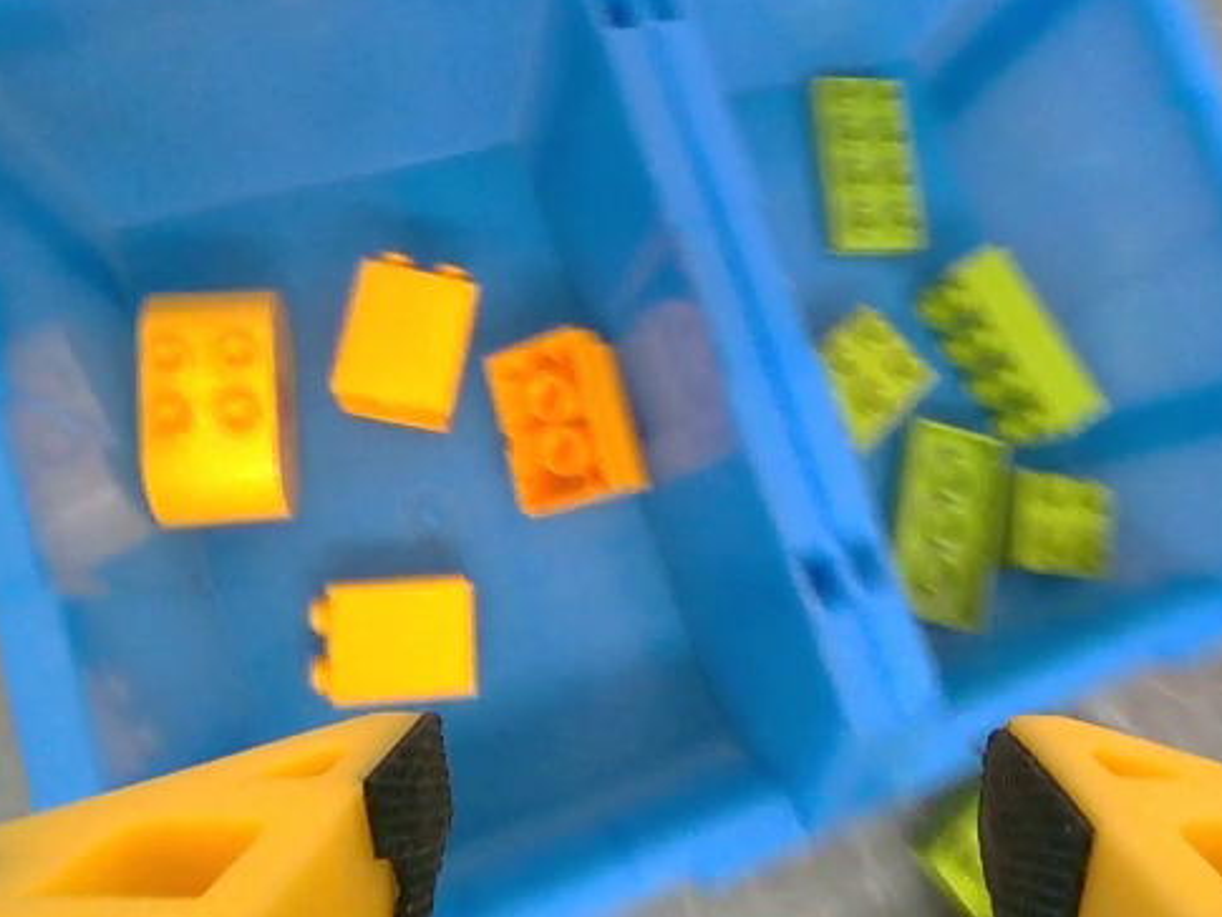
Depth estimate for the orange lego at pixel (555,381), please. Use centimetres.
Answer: 28.7 cm.
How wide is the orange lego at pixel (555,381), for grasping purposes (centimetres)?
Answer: 3.6 cm.
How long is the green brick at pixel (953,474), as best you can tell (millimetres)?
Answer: 64 mm.
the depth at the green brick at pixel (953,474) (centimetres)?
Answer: 32.8 cm.
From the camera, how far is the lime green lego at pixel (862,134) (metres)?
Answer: 0.345 m.
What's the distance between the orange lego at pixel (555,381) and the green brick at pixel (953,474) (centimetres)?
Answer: 13.6 cm.
